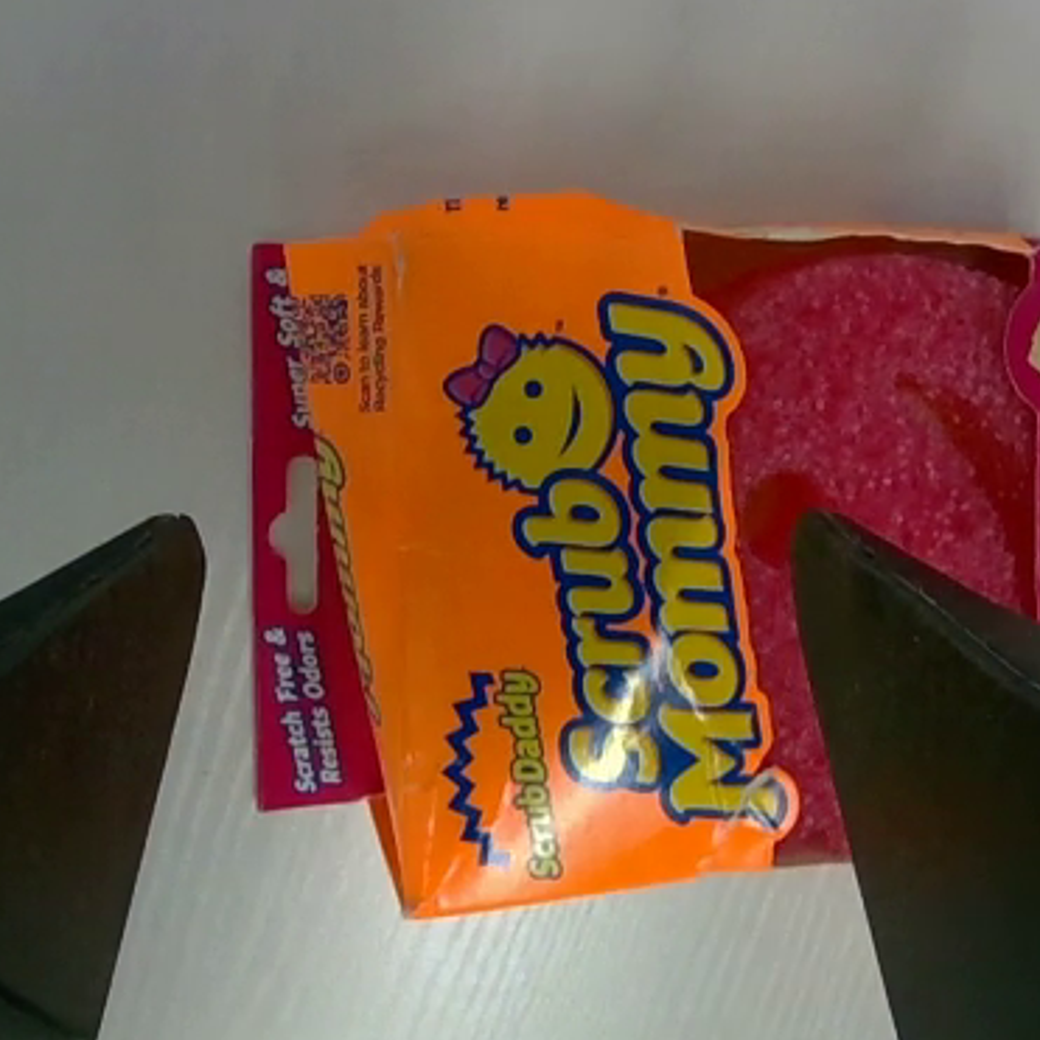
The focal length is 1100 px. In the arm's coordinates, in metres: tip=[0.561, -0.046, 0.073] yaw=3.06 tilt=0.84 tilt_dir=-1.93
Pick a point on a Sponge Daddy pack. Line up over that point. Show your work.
Sponge Daddy pack: pixel (536, 413)
Going straight down, the gripper lands at: (473, 530)
Gap right in the picture ≈ 0.010 m
Gap up in the picture ≈ 0.017 m
Picture right, in the arm's axes = (cos(yaw), sin(yaw)) = (cos(3.06), sin(3.06)) = (-0.997, 0.082)
Picture up, in the arm's axes = (-sin(yaw), cos(yaw)) = (-0.082, -0.997)
Move = gap right * picture right + gap up * picture up = 0.010 * (-0.997, 0.082) + 0.017 * (-0.082, -0.997) = (-0.011, -0.016) m
Goal = tip + move = (0.561, -0.046) + (-0.011, -0.016) = (0.550, -0.062) m
Distance to move = sqrt((-0.011)^2 + (-0.016)^2) = 0.019 m
Lined up already (within 0.02 m)? 0.019 < 0.02, so yes
